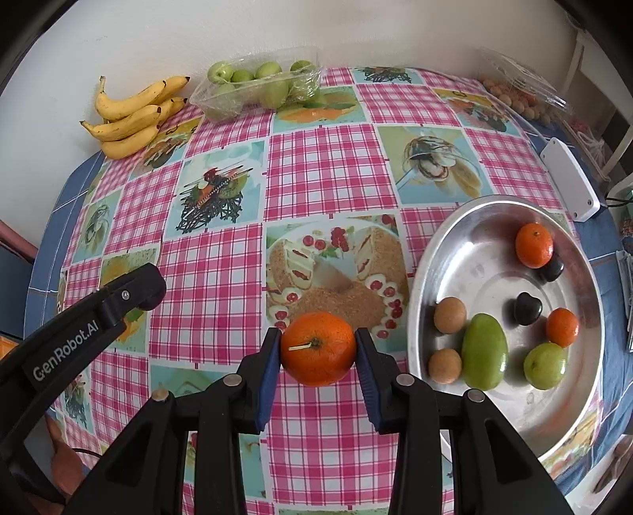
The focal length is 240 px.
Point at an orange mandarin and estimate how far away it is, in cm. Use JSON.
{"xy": [319, 349], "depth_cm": 10.1}
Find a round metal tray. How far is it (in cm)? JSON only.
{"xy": [475, 234], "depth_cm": 17.4}
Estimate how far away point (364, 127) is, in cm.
24.0
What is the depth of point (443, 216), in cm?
19.4
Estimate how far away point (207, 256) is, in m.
0.211
